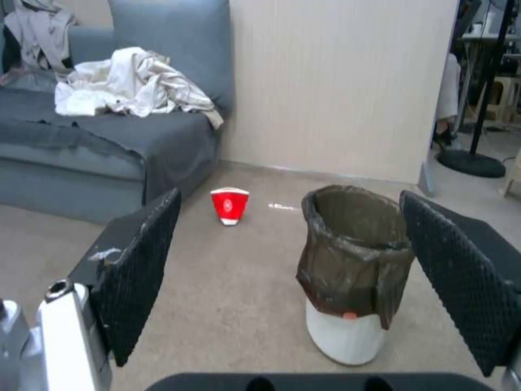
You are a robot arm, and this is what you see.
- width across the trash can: 23.1 cm
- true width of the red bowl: 13.1 cm
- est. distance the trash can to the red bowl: 59.9 cm
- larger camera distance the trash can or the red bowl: the red bowl
